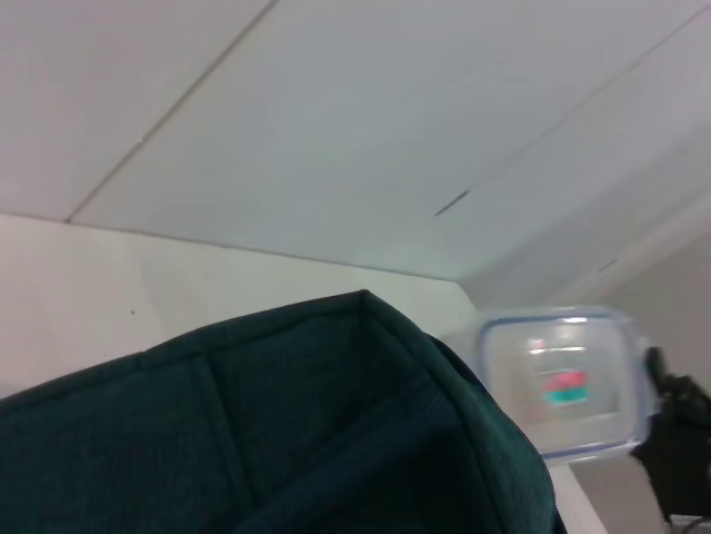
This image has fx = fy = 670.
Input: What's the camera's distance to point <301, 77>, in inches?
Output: The distance from the camera to point <301, 77> is 16.8 inches.
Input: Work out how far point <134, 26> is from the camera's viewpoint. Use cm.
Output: The z-distance from the camera to point <134, 26> is 33.8 centimetres.
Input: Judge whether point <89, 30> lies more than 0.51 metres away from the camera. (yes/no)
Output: No
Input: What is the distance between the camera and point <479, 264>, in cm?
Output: Along the camera's viewing axis, point <479, 264> is 94.6 centimetres out.
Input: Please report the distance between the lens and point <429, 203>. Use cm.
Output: From the lens, point <429, 203> is about 68.1 centimetres away.
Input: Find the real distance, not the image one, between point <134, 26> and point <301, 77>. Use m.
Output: Measured in 3D, the distance from point <134, 26> to point <301, 77> is 0.116 metres.
